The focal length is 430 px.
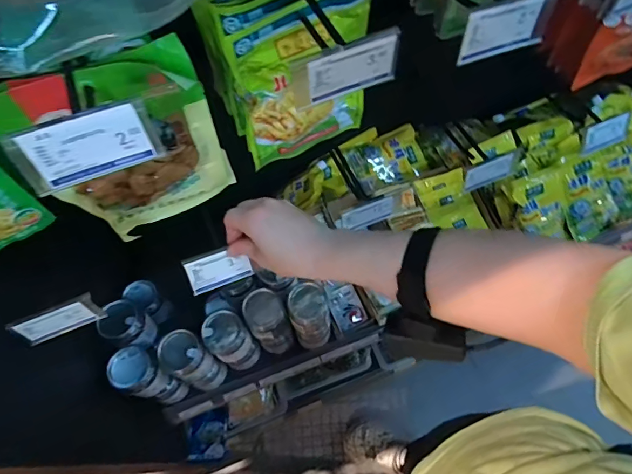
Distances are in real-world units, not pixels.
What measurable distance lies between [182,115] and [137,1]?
15.4cm

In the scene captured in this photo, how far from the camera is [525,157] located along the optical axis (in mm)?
1019

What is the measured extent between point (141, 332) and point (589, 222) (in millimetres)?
979

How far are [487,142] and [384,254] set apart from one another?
80.2 centimetres

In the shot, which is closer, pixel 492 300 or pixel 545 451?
pixel 492 300

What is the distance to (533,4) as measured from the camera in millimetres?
298

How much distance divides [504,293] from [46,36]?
0.315 meters

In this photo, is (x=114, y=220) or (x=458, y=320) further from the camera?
(x=114, y=220)

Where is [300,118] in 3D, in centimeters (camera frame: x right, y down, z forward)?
(-1.5, -12.5, 44.2)

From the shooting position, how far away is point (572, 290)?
0.895 feet

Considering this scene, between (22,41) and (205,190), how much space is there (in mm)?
269

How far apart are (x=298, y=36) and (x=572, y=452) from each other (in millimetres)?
444

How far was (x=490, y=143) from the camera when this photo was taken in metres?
1.036

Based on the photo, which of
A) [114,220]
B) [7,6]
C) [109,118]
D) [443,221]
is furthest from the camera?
[443,221]

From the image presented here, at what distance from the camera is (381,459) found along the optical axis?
121.8cm

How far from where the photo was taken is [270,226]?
40.0 cm

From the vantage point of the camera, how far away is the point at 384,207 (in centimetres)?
51.4

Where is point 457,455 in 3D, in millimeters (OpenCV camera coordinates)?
(138, 211, 429)

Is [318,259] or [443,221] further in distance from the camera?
[443,221]

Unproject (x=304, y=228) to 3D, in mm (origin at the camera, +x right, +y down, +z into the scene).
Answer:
(-10, -8, 396)

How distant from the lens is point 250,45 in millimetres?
346

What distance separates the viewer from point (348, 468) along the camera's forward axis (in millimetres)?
1291

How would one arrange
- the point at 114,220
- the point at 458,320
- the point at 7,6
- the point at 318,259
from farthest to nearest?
the point at 114,220 > the point at 318,259 > the point at 458,320 > the point at 7,6
